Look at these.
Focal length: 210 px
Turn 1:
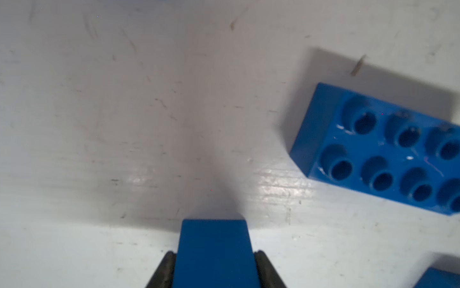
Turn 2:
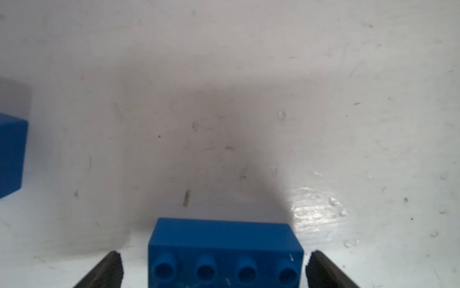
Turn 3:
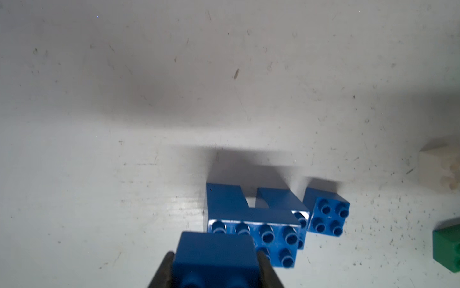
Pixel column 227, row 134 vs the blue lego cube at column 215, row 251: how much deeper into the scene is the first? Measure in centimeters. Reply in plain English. Relative to the blue lego cube at column 215, row 251, pixel column 227, row 134 is further back by 10.2 cm.
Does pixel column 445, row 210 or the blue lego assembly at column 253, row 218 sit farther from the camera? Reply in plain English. Given pixel column 445, row 210 and the blue lego assembly at column 253, row 218, the farther one from the lens is pixel column 445, row 210.
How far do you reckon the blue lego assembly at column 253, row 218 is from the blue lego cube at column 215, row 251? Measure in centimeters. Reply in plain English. The straight-line distance between the blue lego assembly at column 253, row 218 and the blue lego cube at column 215, row 251 is 6.8 cm.
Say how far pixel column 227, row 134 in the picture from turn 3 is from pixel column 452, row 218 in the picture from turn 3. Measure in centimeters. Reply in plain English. The actual distance between pixel column 227, row 134 in the picture from turn 3 and pixel column 452, row 218 in the picture from turn 3 is close to 24.3 cm.
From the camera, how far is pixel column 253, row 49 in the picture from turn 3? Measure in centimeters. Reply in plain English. Pixel column 253, row 49 in the picture from turn 3 has a depth from the camera of 17.5 cm.
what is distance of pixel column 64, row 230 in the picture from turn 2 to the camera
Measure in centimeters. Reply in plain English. The depth of pixel column 64, row 230 in the picture from turn 2 is 9.9 cm.
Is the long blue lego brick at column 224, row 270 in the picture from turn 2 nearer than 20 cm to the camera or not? Yep
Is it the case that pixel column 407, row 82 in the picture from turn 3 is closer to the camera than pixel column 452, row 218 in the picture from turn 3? Yep
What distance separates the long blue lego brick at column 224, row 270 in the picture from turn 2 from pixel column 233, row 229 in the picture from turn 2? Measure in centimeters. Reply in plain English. The real-world distance between the long blue lego brick at column 224, row 270 in the picture from turn 2 and pixel column 233, row 229 in the picture from turn 2 is approximately 1.7 cm.
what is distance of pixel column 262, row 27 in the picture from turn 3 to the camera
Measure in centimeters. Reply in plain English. The distance from the camera to pixel column 262, row 27 in the picture from turn 3 is 17.3 cm.
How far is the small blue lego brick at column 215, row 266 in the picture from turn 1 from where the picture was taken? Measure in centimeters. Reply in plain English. The distance from the camera to the small blue lego brick at column 215, row 266 in the picture from turn 1 comes out to 8.2 cm.
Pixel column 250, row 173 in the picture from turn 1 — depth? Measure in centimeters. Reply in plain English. Pixel column 250, row 173 in the picture from turn 1 appears at a camera distance of 9.9 cm.
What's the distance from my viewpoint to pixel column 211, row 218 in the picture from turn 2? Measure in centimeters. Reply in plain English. Pixel column 211, row 218 in the picture from turn 2 has a depth from the camera of 10.5 cm.
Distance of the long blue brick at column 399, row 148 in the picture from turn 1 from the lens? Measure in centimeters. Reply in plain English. Measured from the camera, the long blue brick at column 399, row 148 in the picture from turn 1 is 7.6 cm away.
